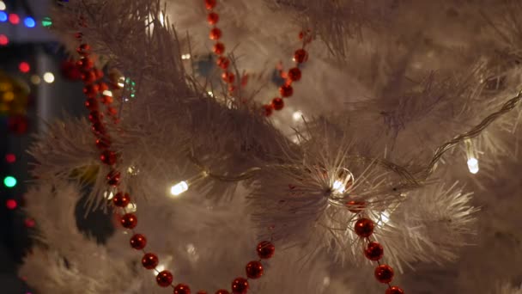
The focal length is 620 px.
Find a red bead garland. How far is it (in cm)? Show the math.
Position in the image: (288, 81)
Edge pixels: (270, 115), (308, 40)
Apparent span = √((308 − 270)² + (115 − 40)²) = 84 px
True span ≈ 5.0 cm
Depth = focal length × true span / apparent span = 620 × 5.0 / 84 = 36.9 cm
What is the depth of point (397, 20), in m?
0.35
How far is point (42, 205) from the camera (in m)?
0.40
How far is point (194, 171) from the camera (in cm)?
29.8
